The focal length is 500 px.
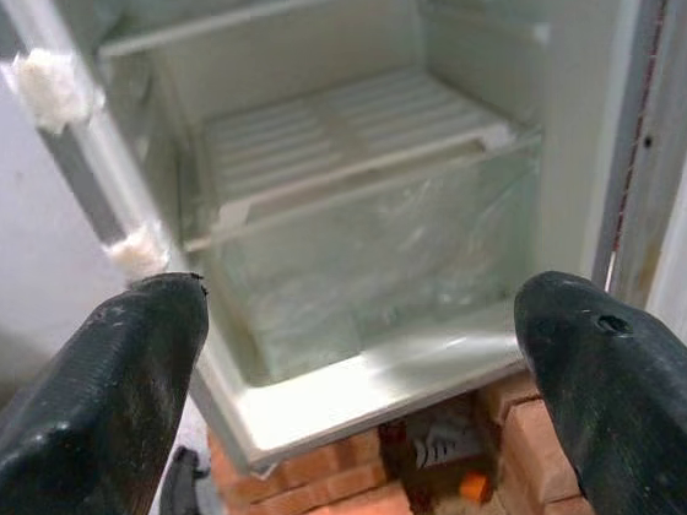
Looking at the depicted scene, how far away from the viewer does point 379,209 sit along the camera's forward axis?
20.14 inches

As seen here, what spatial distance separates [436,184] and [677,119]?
208mm

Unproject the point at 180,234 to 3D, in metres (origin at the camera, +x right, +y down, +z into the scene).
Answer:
(-0.152, -0.021, 0.466)

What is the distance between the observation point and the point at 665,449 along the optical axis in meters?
0.061

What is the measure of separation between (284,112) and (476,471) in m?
0.566

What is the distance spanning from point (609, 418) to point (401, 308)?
53.8 cm

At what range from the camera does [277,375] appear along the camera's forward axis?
601mm

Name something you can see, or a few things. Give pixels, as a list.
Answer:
- clear crisper drawer [353,245]

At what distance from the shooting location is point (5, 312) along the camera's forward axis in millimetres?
851

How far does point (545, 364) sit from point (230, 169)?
0.479 m

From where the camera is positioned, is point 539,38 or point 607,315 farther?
point 539,38

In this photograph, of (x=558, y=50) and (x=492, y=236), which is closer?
(x=558, y=50)

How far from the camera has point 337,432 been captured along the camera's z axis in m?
0.561

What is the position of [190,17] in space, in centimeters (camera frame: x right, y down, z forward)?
(-12.2, -19.1, 39.8)

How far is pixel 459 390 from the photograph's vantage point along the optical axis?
0.579 metres

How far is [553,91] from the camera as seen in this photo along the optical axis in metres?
0.482

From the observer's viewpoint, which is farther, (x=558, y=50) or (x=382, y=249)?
(x=382, y=249)

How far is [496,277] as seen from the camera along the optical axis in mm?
628
